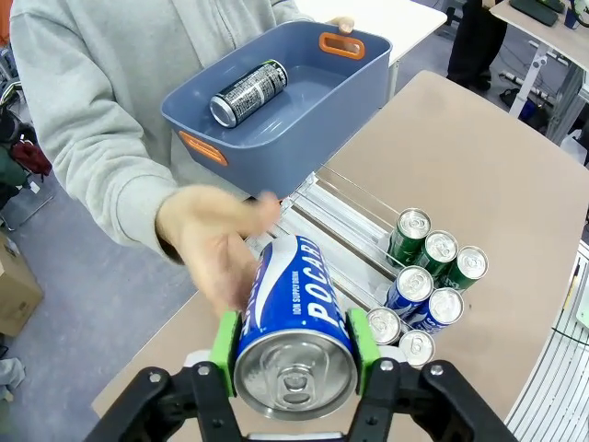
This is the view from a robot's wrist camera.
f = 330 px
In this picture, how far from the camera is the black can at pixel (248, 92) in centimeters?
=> 44 cm.
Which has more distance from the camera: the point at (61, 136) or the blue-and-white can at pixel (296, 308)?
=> The point at (61, 136).
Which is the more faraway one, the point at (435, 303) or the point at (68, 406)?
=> The point at (68, 406).
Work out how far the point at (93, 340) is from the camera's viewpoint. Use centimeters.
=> 140 cm.
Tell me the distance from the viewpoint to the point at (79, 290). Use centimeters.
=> 154 cm.
